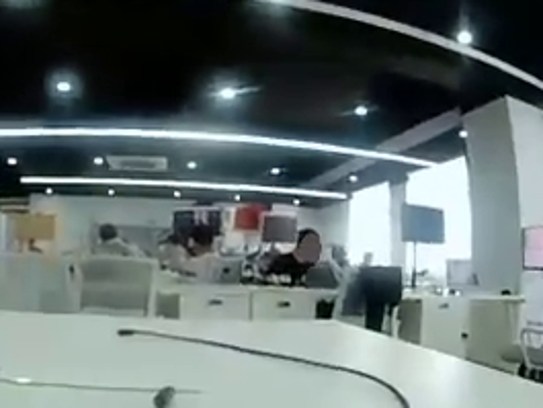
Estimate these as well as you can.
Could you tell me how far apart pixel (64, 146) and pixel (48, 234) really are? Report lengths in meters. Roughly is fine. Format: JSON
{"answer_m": 2.4}
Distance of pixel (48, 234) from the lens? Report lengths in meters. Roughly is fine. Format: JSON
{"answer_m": 2.8}
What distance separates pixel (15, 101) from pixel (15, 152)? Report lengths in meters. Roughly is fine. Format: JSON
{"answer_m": 0.7}
